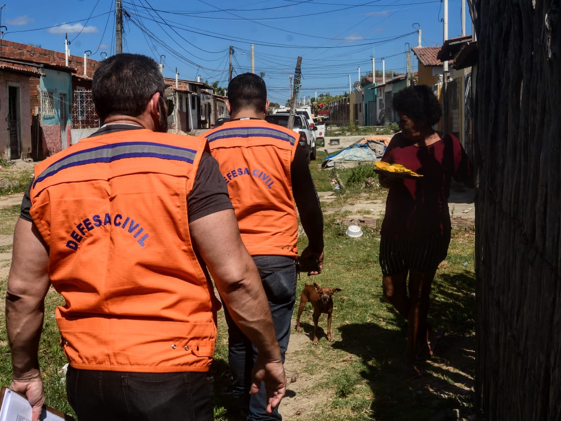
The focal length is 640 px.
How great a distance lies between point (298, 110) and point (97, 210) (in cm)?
2742

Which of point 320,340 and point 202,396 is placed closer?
point 202,396

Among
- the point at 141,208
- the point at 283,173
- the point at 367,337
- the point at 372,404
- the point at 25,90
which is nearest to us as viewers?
the point at 141,208

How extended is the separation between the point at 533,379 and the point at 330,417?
2.09 m

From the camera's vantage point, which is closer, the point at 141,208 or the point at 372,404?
the point at 141,208

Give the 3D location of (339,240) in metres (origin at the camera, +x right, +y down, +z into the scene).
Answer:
(0.88, 0.44, 9.63)

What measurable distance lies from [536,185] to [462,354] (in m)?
3.07

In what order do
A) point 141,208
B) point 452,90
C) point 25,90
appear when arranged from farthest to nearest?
point 25,90 > point 452,90 > point 141,208

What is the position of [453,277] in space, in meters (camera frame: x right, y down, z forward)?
(1.92, 0.75, 7.14)

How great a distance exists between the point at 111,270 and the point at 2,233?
31.4 ft

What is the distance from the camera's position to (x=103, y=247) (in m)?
2.03

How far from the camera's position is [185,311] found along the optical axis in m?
2.06

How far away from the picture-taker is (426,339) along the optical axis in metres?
4.88

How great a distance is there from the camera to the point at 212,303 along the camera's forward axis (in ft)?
7.15

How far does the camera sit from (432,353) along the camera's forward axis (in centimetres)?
493

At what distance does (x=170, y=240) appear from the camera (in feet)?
6.67

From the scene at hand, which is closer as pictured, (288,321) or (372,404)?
(288,321)

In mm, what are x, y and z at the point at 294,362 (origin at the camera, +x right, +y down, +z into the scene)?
(113, 1204, 5128)

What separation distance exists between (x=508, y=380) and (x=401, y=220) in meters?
1.89

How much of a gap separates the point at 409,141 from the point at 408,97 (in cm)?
30

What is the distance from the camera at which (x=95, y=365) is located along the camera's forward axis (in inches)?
80.4

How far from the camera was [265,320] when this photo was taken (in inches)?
88.6

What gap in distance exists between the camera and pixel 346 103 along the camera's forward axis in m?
72.1
